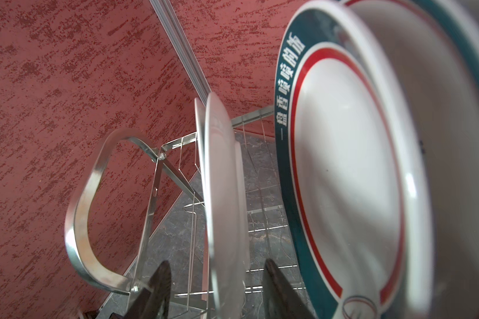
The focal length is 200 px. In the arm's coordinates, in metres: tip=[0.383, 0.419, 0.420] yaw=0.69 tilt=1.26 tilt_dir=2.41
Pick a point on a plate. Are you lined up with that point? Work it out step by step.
Plate: pixel (334, 67)
Where the gripper would land, going straight down: (212, 273)
Offset right in the image ~ 0.088 m
Offset up in the image ~ 0.087 m
Image right, in the arm's axes = (cos(yaw), sin(yaw)) = (cos(0.69), sin(0.69)) = (0.771, 0.637)
Image up, in the arm's axes = (-sin(yaw), cos(yaw)) = (-0.637, 0.771)
Move = offset right * image right + offset up * image up = 0.088 * (0.771, 0.637) + 0.087 * (-0.637, 0.771) = (0.012, 0.123) m
Target = tip + move = (0.383, 0.419) + (0.012, 0.123) = (0.395, 0.542) m
Length of the move = sqrt(0.012**2 + 0.123**2) = 0.124 m
Lined up (within 0.02 m)? 0.124 >= 0.02, so no
